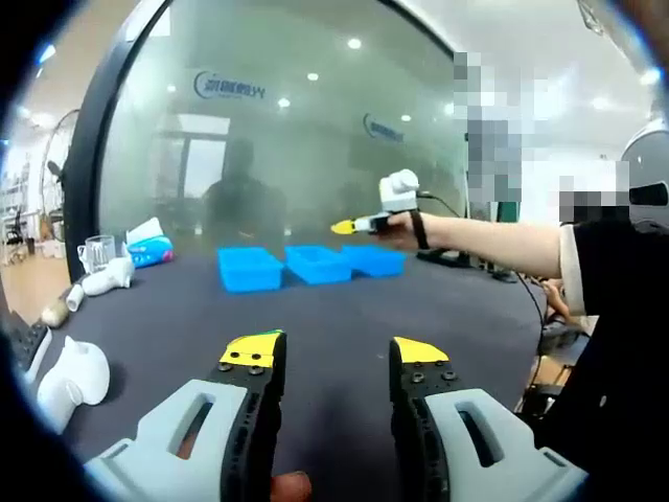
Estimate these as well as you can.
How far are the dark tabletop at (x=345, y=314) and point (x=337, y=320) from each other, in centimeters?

2.7

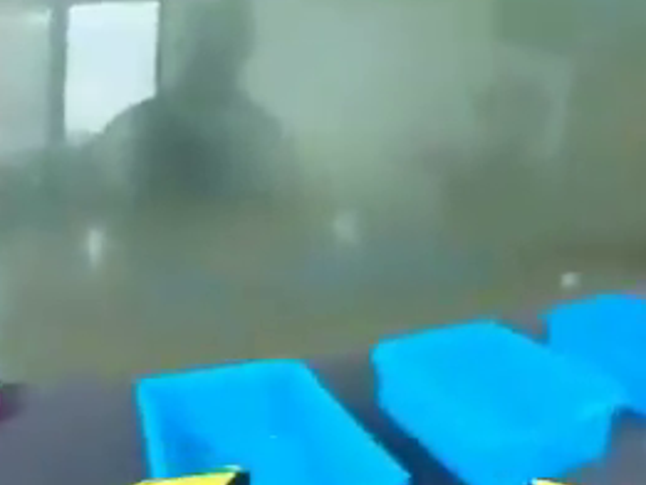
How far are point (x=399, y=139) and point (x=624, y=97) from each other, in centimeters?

36.1

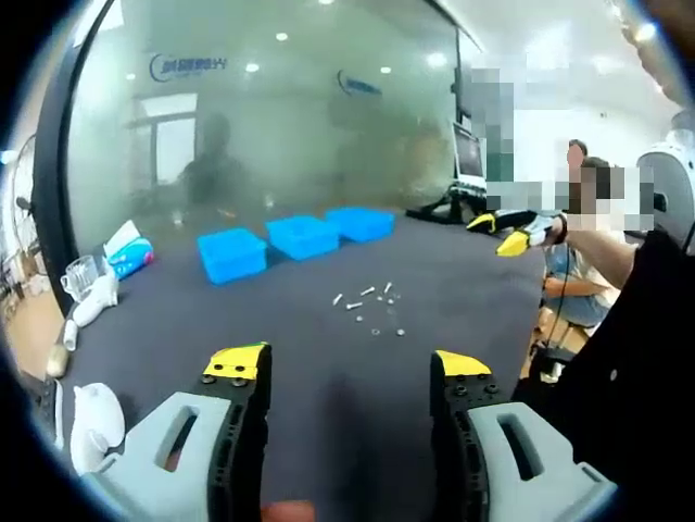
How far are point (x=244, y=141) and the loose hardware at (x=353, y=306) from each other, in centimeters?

54.9

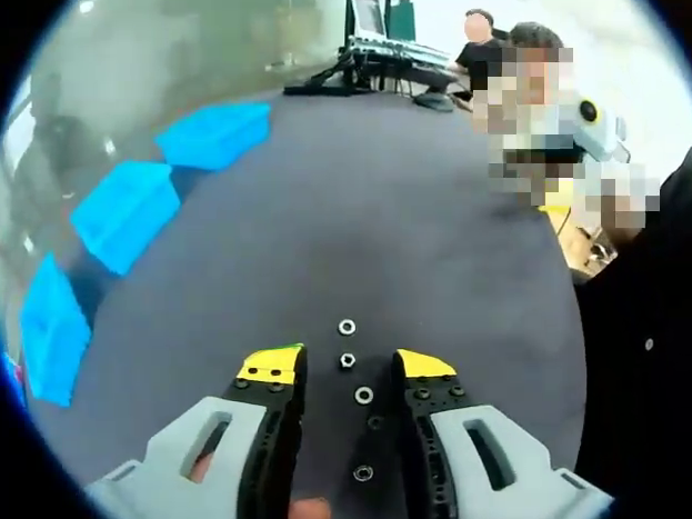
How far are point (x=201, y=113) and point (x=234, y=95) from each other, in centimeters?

27.6

